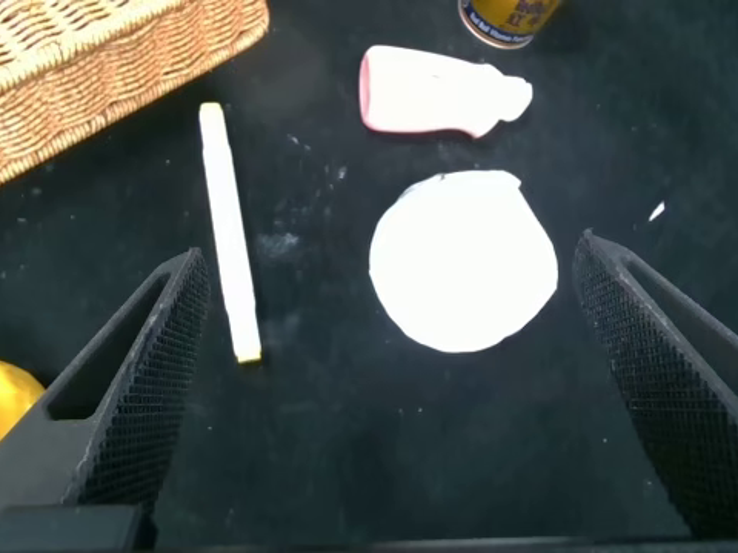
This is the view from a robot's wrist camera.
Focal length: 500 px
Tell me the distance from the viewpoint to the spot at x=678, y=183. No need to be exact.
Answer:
~38 cm
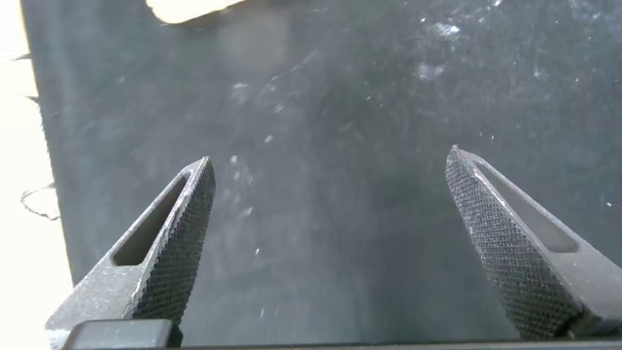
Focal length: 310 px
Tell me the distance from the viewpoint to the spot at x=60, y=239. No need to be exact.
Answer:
~34 cm
